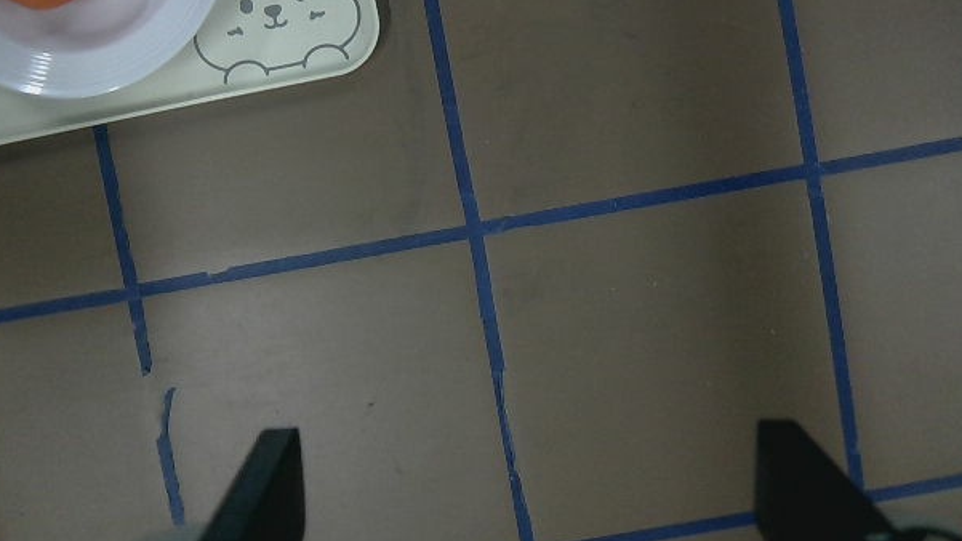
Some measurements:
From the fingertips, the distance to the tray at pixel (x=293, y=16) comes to 41 centimeters.
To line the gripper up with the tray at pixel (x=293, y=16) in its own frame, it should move 13 centimeters left and 13 centimeters up.
